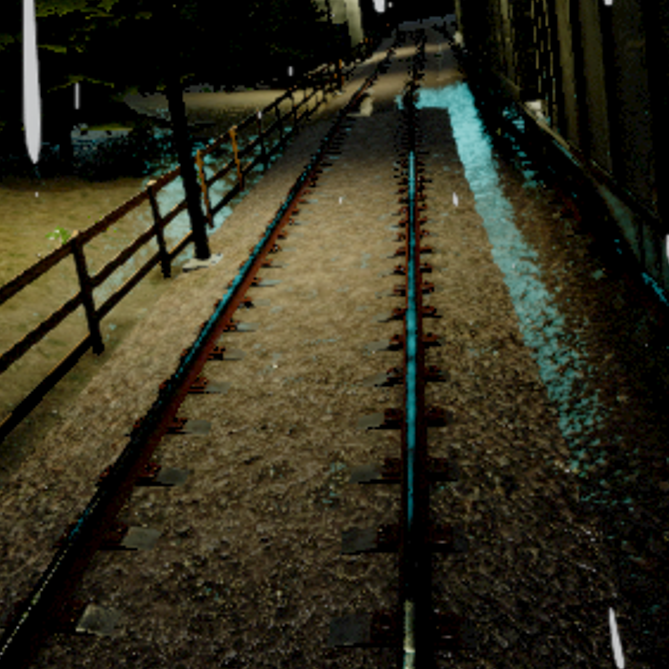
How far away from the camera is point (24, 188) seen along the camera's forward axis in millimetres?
14826

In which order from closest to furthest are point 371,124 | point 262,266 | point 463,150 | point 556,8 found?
point 556,8 < point 262,266 < point 463,150 < point 371,124

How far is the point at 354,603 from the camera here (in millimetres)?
4589

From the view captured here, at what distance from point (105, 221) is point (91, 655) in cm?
565

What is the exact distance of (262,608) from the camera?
462 centimetres

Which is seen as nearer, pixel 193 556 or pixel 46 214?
pixel 193 556

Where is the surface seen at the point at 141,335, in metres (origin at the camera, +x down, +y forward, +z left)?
(-0.01, 8.79, 2.26)

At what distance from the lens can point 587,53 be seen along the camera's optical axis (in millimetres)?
6657

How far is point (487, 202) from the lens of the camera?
39.8ft

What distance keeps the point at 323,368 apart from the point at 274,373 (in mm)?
466

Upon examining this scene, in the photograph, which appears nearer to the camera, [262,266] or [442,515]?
[442,515]

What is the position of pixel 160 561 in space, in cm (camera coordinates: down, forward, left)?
(137, 505, 112)

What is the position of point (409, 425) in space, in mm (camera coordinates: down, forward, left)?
(589, 5766, -495)

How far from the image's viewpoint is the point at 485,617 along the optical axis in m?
4.41

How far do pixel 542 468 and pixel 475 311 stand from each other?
273cm

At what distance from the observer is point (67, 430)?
6890 millimetres

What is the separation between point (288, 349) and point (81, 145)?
46.6ft

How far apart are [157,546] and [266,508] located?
759 mm

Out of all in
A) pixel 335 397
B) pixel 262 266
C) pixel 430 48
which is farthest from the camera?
pixel 430 48

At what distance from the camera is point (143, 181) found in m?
15.6

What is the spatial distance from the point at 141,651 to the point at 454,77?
29.6m

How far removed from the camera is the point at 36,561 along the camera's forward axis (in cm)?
513

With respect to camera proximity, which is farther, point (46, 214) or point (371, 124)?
point (371, 124)
